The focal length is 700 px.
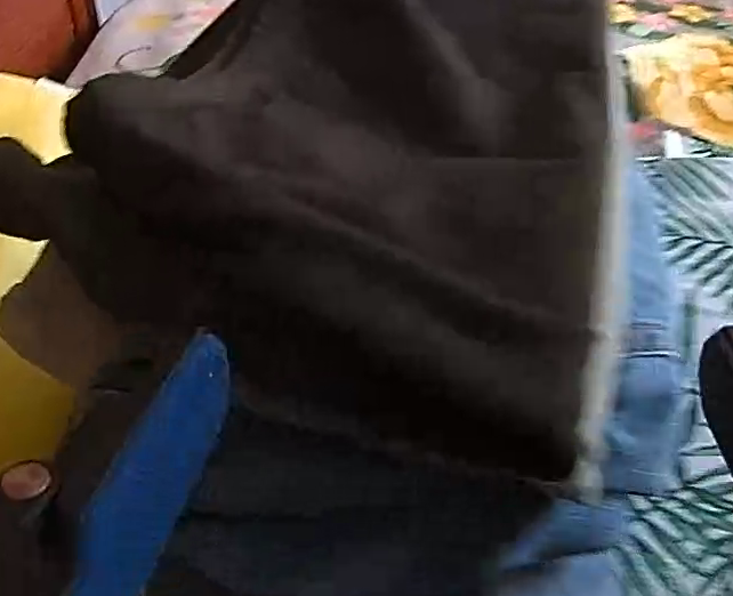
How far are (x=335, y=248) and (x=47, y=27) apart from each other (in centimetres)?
101.4

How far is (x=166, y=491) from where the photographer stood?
9.1 centimetres

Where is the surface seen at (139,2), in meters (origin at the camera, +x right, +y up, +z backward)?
(-0.378, 0.454, -1.026)

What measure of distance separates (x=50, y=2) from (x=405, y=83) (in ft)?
3.211

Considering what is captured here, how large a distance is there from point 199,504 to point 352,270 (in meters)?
0.066

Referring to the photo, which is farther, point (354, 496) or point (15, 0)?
point (15, 0)

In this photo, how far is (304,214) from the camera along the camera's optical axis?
0.145 meters

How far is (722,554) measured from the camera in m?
0.207

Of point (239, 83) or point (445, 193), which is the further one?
point (239, 83)

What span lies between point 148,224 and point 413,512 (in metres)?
0.087

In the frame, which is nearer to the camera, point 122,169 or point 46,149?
point 122,169

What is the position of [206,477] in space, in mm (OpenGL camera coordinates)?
(-37, -42, -156)

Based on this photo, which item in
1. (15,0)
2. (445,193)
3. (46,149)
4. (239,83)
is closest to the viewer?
(445,193)

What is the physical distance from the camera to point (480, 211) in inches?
6.48

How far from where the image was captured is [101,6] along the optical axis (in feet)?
6.404

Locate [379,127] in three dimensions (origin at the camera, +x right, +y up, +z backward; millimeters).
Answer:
(3, 45, -185)

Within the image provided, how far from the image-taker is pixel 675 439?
6.94 inches

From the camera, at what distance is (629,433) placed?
0.560 feet

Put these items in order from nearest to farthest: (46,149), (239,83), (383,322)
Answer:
(383,322) → (239,83) → (46,149)

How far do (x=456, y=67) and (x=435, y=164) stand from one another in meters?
0.043

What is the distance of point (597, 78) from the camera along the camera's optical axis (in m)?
0.207

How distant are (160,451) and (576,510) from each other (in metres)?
0.109

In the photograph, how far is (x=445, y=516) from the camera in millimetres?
160
